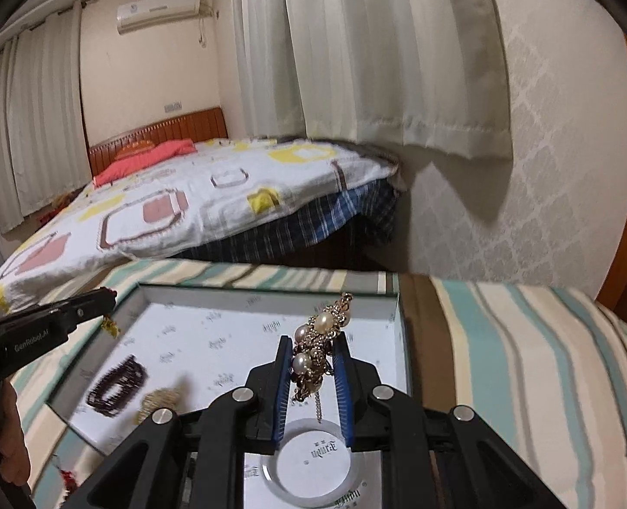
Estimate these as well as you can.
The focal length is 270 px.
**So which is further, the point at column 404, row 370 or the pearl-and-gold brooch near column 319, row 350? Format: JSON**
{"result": "point at column 404, row 370"}

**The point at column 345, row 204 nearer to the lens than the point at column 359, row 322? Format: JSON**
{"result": false}

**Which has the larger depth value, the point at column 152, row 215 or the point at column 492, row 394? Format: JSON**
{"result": "point at column 152, row 215"}

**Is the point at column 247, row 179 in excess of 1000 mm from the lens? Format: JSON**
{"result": false}

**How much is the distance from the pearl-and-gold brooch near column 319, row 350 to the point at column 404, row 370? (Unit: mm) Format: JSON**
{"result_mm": 102}

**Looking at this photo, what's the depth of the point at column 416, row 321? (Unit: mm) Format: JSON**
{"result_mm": 247}

